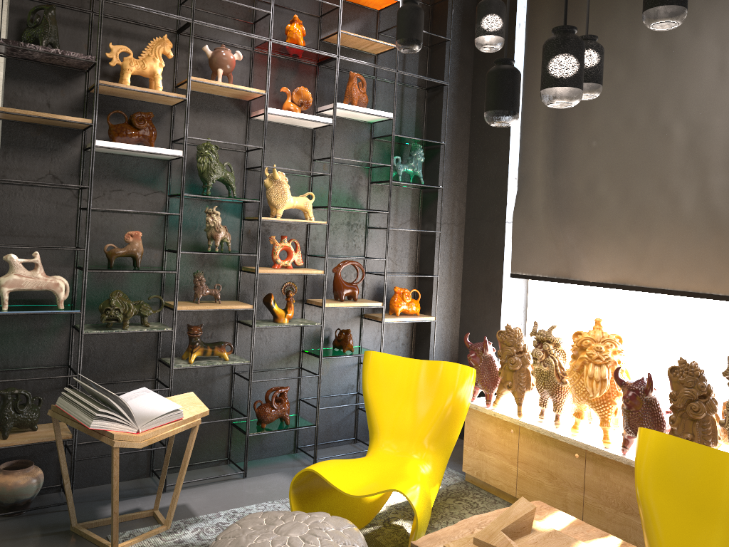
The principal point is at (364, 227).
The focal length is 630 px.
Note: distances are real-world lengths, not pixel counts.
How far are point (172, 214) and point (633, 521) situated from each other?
9.51 feet

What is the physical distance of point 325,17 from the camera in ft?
14.7

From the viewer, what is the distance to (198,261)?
13.1 feet

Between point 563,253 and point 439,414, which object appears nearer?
point 439,414

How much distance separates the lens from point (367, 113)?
437cm

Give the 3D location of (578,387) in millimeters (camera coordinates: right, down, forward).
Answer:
(1114, 833, 3279)

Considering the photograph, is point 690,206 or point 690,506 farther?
point 690,206

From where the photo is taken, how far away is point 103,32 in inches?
144

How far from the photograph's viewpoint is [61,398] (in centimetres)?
308

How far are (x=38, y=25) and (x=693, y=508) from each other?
12.1 ft

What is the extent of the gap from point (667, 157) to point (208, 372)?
3092mm

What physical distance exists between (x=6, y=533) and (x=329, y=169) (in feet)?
8.76

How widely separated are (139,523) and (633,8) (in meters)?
4.08

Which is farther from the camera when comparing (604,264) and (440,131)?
(440,131)

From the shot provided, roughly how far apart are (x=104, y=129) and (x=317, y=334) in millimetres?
1962

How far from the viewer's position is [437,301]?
4.76m

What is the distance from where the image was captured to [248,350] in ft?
13.8

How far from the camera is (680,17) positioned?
2592 centimetres

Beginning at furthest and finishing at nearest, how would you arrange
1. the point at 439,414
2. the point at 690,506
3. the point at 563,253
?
the point at 563,253
the point at 439,414
the point at 690,506

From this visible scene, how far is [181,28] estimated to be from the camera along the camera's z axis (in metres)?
3.80

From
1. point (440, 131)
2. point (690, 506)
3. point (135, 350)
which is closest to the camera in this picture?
point (690, 506)

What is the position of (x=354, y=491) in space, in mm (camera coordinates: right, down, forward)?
(-44, 1215, 2900)

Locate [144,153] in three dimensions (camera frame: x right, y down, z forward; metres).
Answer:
(-1.26, -0.43, 3.61)
